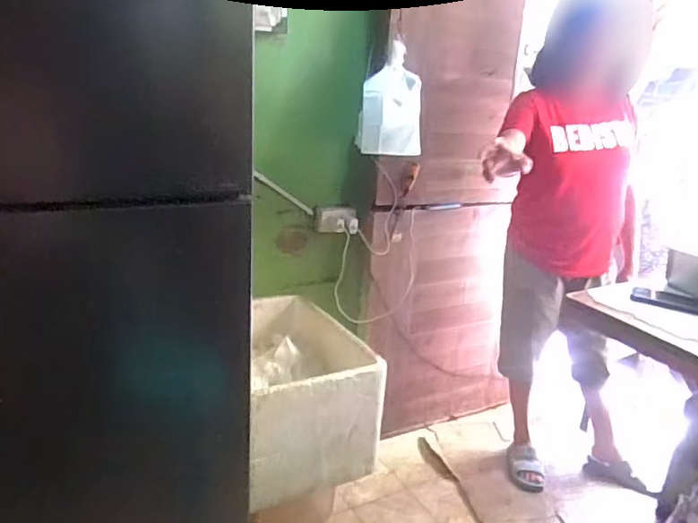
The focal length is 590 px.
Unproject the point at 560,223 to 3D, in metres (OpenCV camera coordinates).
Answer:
(0.599, -0.108, 1.638)

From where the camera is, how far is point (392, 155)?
167.0cm

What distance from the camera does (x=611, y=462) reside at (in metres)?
1.961

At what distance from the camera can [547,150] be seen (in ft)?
5.259

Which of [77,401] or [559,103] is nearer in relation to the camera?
[77,401]

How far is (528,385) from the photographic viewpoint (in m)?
1.917

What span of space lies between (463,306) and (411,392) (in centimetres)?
35.6

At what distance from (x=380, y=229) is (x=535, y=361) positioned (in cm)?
65.1

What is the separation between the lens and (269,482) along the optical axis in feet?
4.640

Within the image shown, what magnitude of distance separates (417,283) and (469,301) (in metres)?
0.255

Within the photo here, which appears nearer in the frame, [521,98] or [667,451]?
[521,98]

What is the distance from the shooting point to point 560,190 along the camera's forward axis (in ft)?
5.265

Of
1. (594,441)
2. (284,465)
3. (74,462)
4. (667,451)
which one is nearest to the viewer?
(74,462)

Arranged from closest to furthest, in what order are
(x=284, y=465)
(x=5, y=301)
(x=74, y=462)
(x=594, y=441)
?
(x=5, y=301), (x=74, y=462), (x=284, y=465), (x=594, y=441)

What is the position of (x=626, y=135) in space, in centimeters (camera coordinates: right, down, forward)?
(76.6, -34.8, 158.4)

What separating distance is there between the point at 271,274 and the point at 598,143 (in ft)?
3.471

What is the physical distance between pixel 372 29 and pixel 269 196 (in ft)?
1.867

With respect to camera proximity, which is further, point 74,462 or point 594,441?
point 594,441

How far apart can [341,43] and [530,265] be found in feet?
2.751

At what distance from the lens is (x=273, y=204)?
1836 millimetres

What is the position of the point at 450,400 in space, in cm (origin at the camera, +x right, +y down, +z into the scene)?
(38.4, 52.7, 221.5)

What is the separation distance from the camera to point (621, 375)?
184.2 cm

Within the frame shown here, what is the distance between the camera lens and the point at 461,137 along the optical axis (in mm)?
1832
